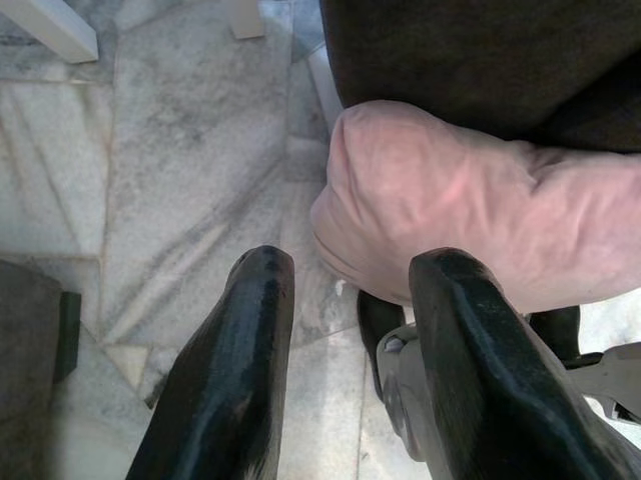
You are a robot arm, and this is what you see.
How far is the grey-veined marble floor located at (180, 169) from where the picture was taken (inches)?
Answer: The camera is 26.0 in from the grey-veined marble floor located at (180, 169).
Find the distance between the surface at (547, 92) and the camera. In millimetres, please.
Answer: That's 320 mm.
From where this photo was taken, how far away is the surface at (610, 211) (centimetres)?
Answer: 34.5 cm from the camera.
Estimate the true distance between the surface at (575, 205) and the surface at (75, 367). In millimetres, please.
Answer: About 715 mm.
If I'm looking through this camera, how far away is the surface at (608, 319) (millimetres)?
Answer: The depth is 625 mm.
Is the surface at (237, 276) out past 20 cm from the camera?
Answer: no
